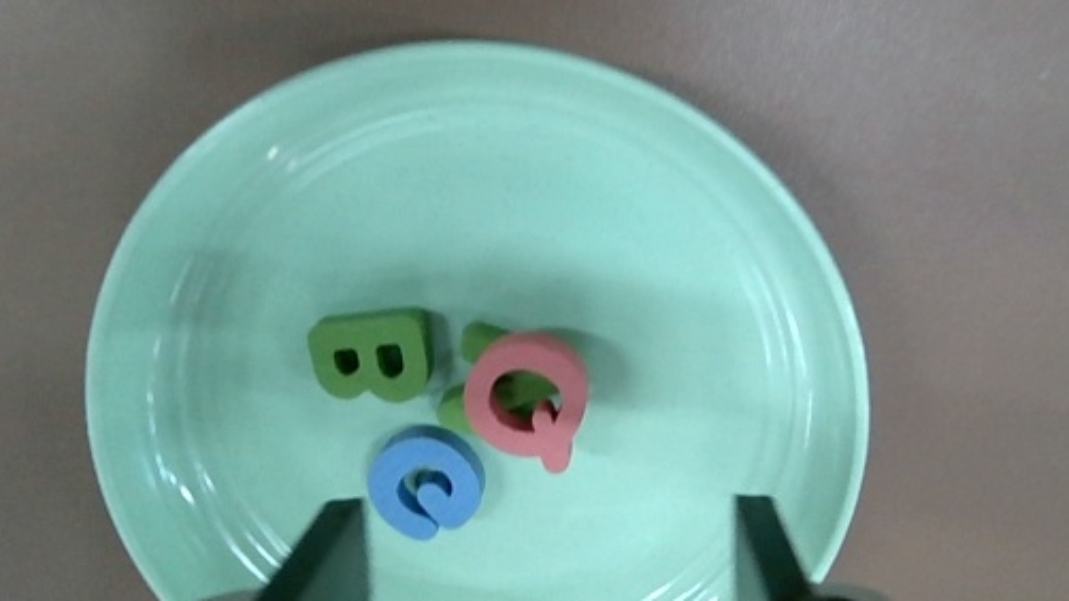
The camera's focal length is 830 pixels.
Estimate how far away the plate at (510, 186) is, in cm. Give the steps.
Real span ≈ 19.6 cm
Edge pixels: (88, 388), (865, 388)
Span in the image = 865 - 88 = 777 px
Depth = focal length * real span / span in the image = 830 * 19.6 / 777 = 20.9 cm
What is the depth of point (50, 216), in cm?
22.0
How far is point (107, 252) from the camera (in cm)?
22.2
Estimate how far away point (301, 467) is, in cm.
23.2
